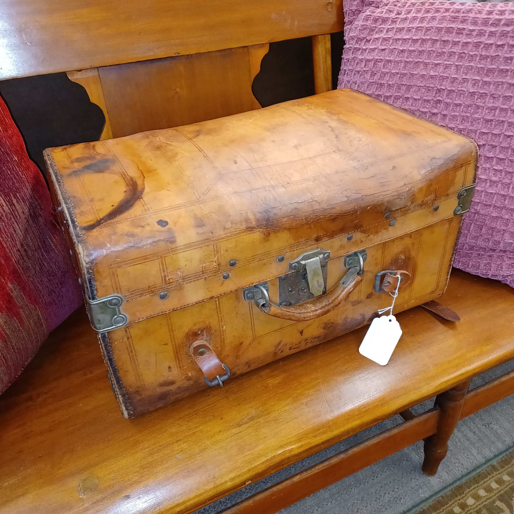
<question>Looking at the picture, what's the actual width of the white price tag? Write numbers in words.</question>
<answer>four centimetres</answer>
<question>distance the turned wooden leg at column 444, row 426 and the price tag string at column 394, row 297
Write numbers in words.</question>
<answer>twenty-one centimetres</answer>
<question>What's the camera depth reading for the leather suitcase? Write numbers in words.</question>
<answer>seventy-six centimetres</answer>
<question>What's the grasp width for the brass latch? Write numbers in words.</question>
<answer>five centimetres</answer>
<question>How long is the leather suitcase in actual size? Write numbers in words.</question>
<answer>forty-eight centimetres</answer>
